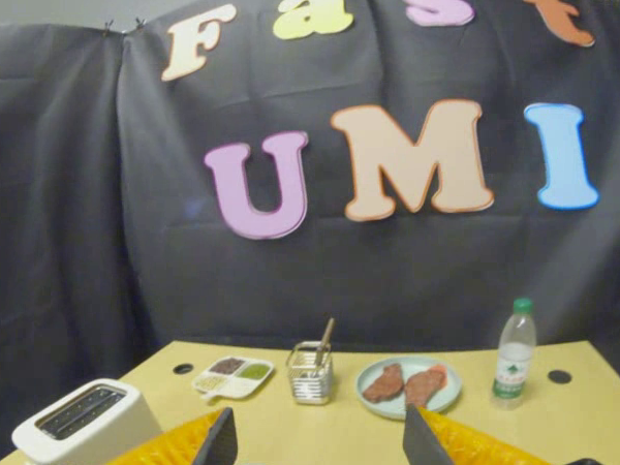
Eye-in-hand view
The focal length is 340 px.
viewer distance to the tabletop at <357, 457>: 409 mm.
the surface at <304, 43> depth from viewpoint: 790 mm.
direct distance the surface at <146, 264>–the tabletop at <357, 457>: 924 mm.
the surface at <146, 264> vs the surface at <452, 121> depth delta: 325 mm.
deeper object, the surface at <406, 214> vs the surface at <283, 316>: The surface at <283, 316>.
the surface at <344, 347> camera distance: 886 mm.
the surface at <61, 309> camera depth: 780 mm.
